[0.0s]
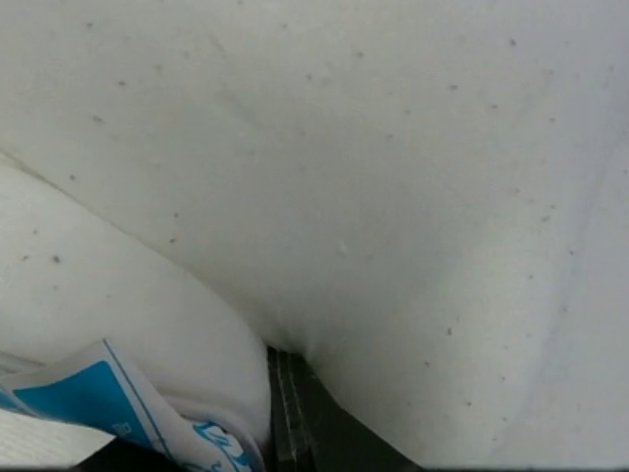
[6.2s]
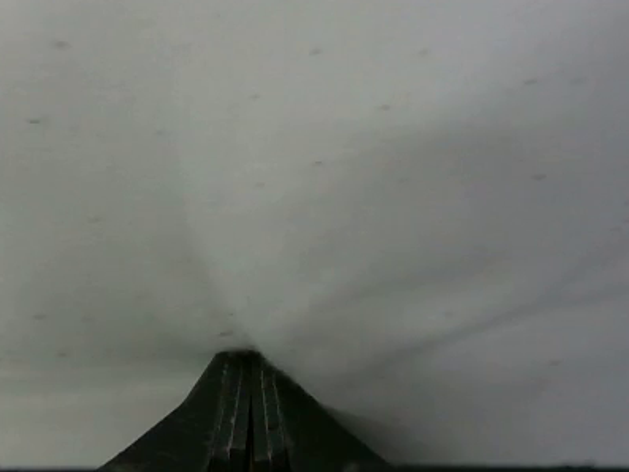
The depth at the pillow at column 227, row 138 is 5.1 inches.
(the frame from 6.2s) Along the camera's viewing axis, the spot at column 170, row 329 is 5.7 inches out.
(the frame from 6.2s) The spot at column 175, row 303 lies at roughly 5.6 inches from the camera.
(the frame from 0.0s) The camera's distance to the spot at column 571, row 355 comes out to 12.2 inches.
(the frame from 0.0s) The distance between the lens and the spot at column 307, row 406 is 4.0 inches.
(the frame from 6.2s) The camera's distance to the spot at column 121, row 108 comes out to 4.9 inches.
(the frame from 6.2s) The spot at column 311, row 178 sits 5.1 inches from the camera.
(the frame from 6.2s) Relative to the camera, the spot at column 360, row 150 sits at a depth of 5.1 inches.
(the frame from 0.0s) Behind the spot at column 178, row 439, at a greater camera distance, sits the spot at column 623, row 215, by 9.3 inches.
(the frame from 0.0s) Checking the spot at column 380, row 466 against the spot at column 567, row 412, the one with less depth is the spot at column 380, row 466.
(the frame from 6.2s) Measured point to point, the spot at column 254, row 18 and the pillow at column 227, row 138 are 0.9 inches apart.
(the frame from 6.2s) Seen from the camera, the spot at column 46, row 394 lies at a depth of 5.7 inches.
